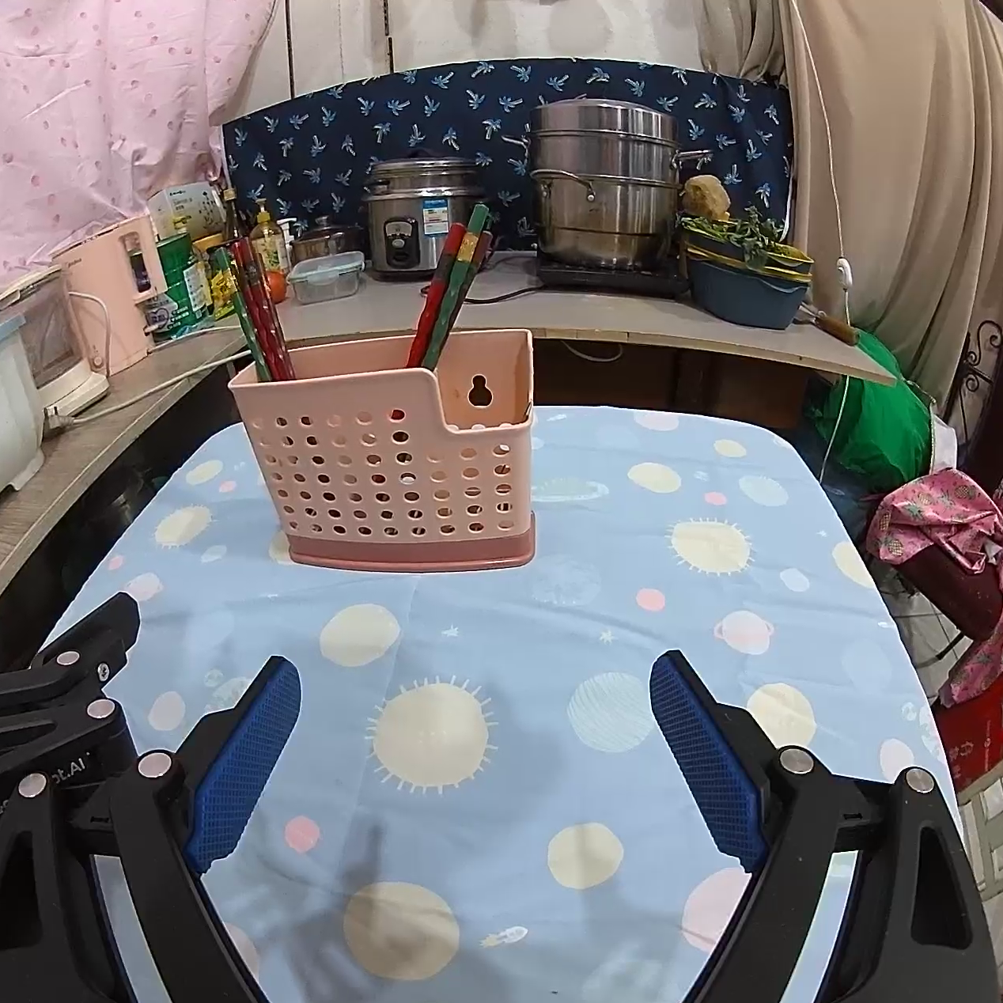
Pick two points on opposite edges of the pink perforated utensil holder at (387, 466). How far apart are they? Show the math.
Actual size: about 16.2 cm
Opposite edges: (379, 338), (390, 570)
Size in pixels = sqrt((390 - 379)^2 + (570 - 338)^2) = 232 px
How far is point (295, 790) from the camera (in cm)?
22.4
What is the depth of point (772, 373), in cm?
72.8
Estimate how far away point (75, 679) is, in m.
0.087
